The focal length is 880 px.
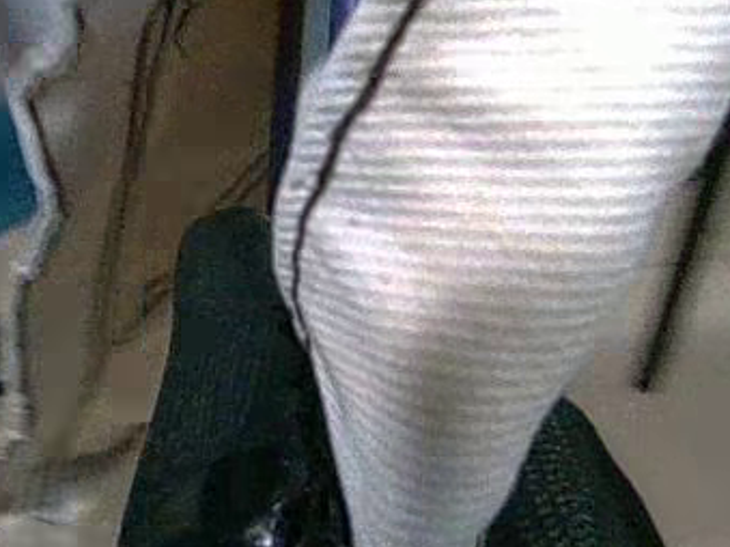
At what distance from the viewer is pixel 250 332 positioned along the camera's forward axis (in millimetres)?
65

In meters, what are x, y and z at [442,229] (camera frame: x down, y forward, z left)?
(-0.003, 0.056, -0.005)

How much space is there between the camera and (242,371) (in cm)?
6.3

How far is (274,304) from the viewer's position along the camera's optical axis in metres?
0.067

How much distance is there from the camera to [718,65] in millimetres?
58

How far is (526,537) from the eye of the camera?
0.202 ft

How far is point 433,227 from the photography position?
0.056 meters

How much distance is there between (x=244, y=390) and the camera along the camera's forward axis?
2.46 inches

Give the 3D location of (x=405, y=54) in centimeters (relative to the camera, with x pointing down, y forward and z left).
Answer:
(-1.4, 5.5, -0.3)

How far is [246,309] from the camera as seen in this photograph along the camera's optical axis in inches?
2.64

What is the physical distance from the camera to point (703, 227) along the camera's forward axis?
0.836 m
